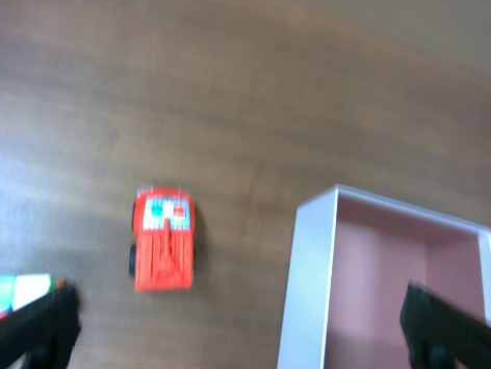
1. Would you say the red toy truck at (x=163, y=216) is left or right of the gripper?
Left, that's it.
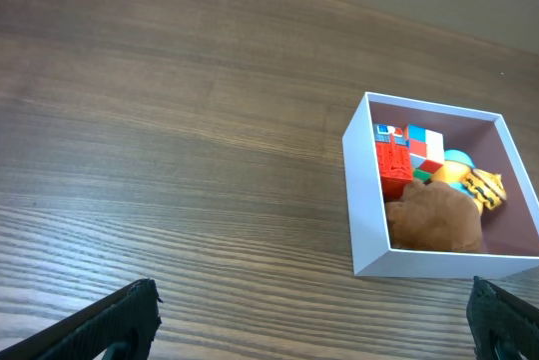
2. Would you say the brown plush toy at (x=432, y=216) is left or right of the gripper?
Right, that's it.
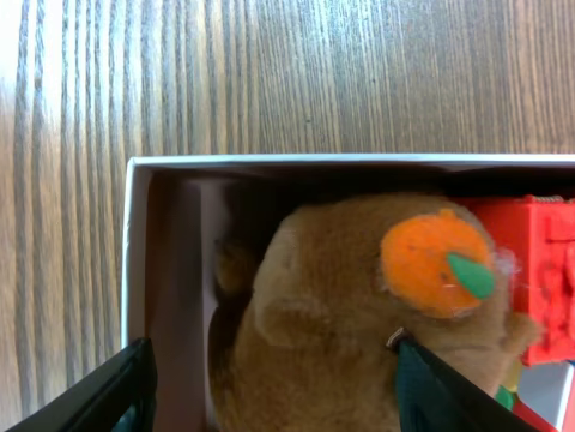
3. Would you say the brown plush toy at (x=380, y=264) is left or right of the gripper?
Right, that's it.
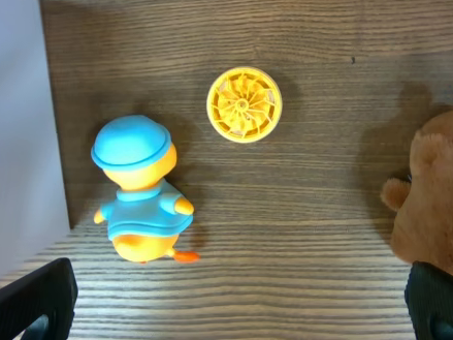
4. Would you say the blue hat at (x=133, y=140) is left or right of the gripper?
Left, that's it.
